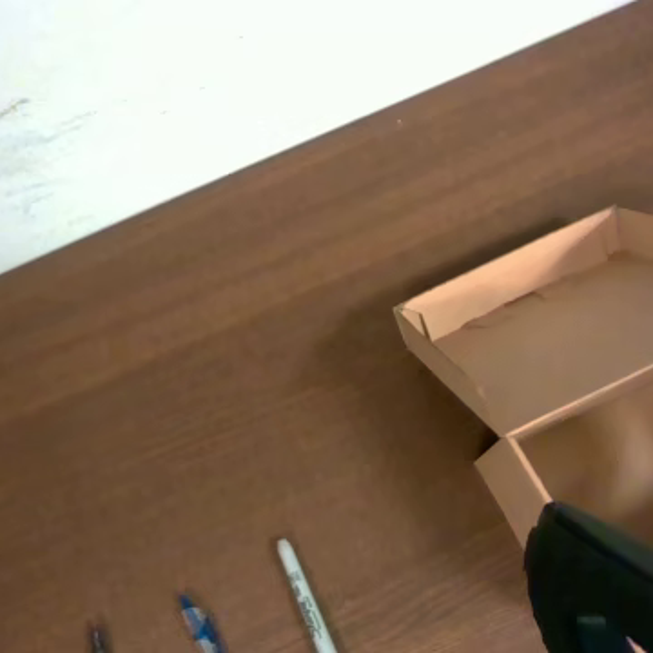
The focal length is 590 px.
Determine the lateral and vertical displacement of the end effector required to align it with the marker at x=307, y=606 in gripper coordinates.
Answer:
3.5 cm right and 29.8 cm down
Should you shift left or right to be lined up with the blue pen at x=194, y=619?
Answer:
left
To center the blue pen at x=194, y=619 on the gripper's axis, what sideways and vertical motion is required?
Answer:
4.8 cm left and 31.3 cm down
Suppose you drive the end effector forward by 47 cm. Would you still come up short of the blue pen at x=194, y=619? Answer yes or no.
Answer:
no
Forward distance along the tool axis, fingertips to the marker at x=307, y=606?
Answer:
22.3 cm
